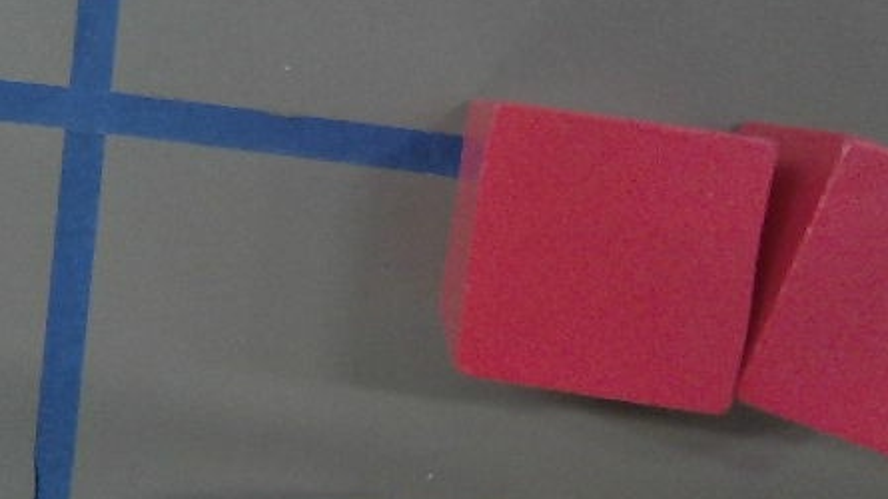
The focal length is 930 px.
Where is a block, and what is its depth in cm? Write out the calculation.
Location: (607, 232)
Edge pixels: (582, 392), (623, 120)
Apparent span = sqrt((623 - 582)**2 + (392 - 120)**2) = 275 px
Actual span ~ 5.0 cm
Distance from the camera = focal length * actual span / apparent span = 930 * 5.0 / 275 = 16.9 cm
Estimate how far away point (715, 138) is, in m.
0.163
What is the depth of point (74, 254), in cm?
22.4
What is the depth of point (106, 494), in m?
0.229
